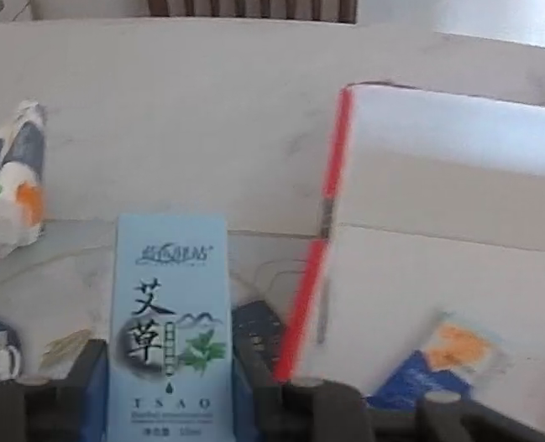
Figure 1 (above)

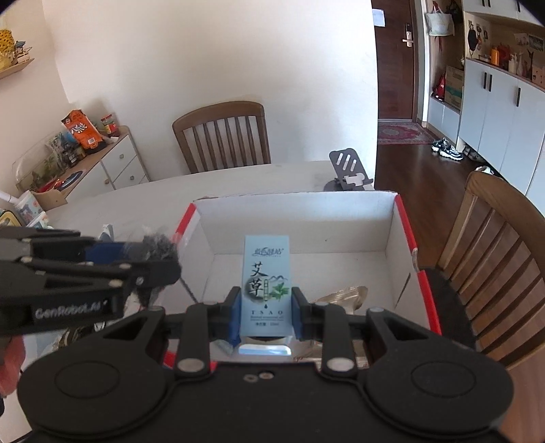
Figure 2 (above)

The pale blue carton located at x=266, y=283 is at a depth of thirteen centimetres.
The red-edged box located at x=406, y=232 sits twenty-five centimetres from the camera.
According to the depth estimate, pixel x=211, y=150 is one hundred twenty-two centimetres from the camera.
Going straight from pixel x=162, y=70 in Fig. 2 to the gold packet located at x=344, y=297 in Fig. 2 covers one hundred twenty-two centimetres.
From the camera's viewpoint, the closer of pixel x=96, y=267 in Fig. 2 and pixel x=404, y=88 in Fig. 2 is pixel x=96, y=267 in Fig. 2.
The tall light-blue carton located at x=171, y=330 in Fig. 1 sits thirteen centimetres from the camera.
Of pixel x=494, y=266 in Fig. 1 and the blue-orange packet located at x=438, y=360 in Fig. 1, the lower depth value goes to the blue-orange packet located at x=438, y=360 in Fig. 1.
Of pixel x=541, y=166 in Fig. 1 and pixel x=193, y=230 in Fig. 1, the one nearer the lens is pixel x=193, y=230 in Fig. 1.
